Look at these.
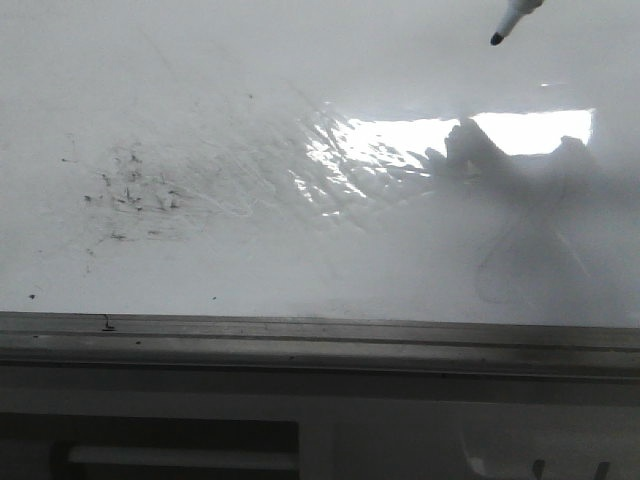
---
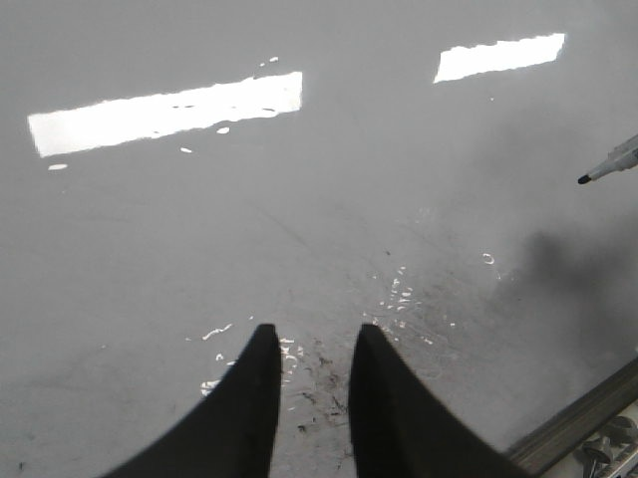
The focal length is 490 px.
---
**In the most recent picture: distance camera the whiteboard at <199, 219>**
Approximately 21.2 centimetres.

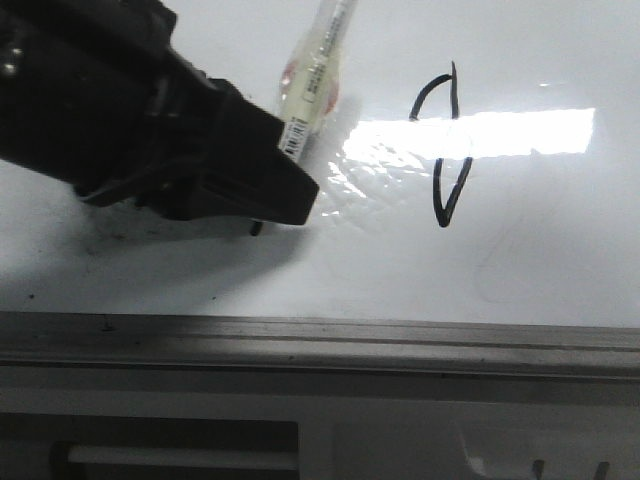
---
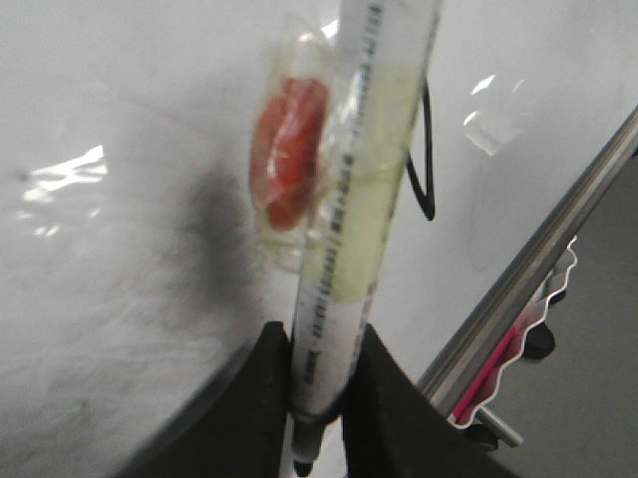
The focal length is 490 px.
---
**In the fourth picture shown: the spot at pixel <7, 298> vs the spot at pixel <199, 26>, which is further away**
The spot at pixel <199, 26>.

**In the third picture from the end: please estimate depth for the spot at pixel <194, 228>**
Approximately 21.0 centimetres.

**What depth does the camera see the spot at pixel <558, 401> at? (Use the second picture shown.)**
Approximately 29.8 centimetres.

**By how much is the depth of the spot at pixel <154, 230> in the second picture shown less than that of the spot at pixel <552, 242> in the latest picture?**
3.4 centimetres.

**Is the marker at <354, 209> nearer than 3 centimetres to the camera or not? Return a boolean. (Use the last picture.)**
False

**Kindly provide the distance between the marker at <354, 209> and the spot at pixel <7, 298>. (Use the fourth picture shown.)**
Approximately 6.7 centimetres.

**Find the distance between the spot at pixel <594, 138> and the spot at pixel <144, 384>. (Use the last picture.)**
Approximately 26.0 centimetres.

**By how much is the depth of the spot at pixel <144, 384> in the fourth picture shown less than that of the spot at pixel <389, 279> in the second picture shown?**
15.2 centimetres.

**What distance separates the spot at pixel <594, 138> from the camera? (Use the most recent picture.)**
Approximately 27.0 centimetres.

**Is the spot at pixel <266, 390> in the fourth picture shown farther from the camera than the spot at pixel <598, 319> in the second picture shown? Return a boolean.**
False

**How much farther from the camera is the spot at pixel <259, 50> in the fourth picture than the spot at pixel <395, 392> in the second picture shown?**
2.8 centimetres.

